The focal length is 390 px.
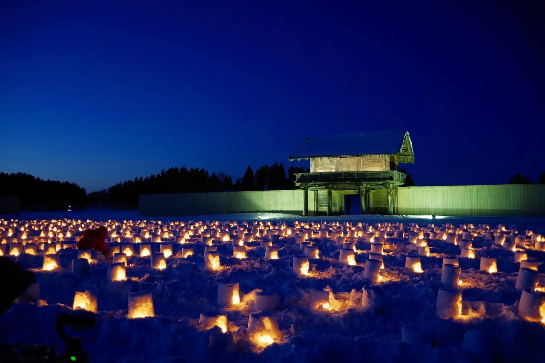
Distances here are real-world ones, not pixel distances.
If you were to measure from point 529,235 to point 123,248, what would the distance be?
13.3m

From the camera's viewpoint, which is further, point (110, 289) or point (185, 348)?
point (110, 289)

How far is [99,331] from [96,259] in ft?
15.3

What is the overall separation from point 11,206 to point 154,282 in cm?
3898

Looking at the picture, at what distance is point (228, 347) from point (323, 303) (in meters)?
1.83

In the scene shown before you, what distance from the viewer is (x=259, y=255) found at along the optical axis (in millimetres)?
9680

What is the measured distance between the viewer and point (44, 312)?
4.84m

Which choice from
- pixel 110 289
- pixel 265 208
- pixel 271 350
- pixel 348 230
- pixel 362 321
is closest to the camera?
pixel 271 350

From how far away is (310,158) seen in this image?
104 feet

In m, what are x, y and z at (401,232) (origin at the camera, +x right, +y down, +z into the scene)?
(4.53, 1.80, 13.58)

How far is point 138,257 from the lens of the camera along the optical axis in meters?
9.52

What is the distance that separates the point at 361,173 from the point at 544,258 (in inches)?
747

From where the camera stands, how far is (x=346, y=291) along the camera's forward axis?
646 cm

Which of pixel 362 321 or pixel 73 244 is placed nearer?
pixel 362 321

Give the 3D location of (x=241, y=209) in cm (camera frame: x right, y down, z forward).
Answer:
(-277, 248, 3456)

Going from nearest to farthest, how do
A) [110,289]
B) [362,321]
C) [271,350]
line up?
1. [271,350]
2. [362,321]
3. [110,289]

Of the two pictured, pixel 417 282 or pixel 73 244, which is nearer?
pixel 417 282

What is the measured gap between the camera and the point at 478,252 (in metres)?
10.1

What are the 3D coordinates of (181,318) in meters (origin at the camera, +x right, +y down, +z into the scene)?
(-1.20, 1.80, 5.05)

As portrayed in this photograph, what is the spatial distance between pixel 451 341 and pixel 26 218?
104 ft

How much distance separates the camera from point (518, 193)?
25.8 meters

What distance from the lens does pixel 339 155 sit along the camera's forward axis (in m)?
30.7

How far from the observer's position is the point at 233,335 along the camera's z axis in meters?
4.30
